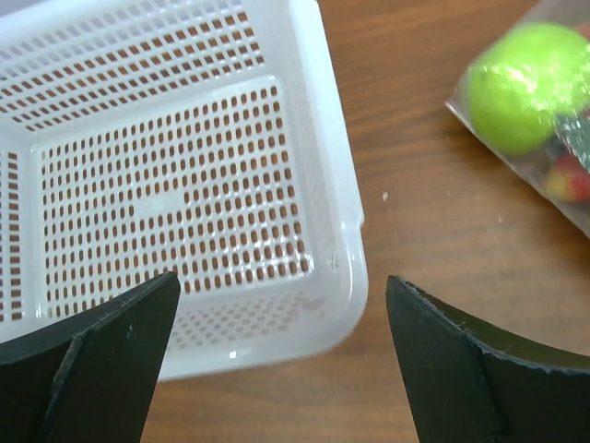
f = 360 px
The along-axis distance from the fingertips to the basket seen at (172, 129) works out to 21.6 centimetres.
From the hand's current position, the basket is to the left.
